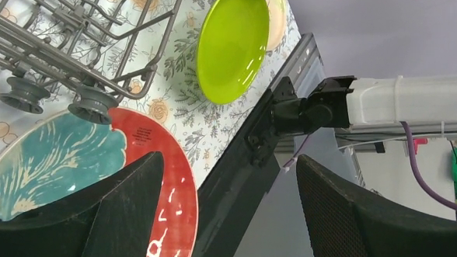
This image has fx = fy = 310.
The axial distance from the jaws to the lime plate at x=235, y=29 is 26 centimeters.
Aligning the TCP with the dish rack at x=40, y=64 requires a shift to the left.
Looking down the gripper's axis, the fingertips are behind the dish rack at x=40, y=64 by 8 centimeters.
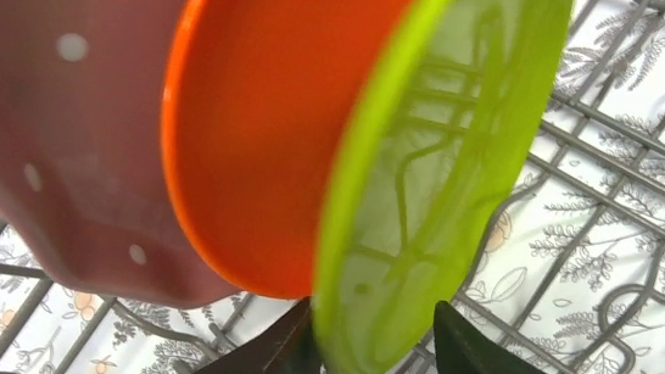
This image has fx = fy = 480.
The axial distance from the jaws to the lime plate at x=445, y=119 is 4 centimeters.
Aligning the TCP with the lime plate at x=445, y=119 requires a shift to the right.
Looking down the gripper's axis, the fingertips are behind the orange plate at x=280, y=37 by 4 centimeters.
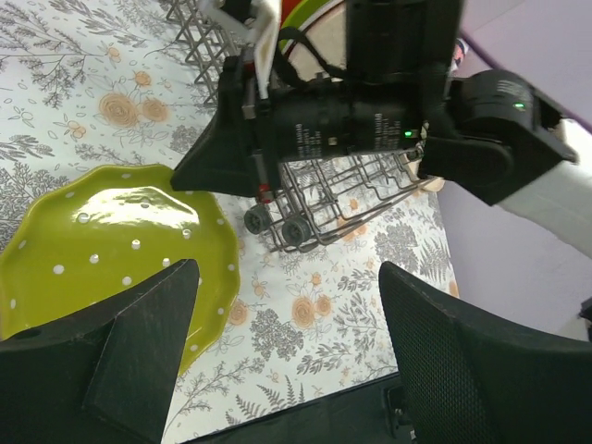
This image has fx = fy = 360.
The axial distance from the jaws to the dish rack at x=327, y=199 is 32 centimeters.
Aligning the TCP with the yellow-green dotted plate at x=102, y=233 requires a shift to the left.
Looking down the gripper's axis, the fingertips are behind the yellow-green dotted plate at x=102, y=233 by 10 centimeters.
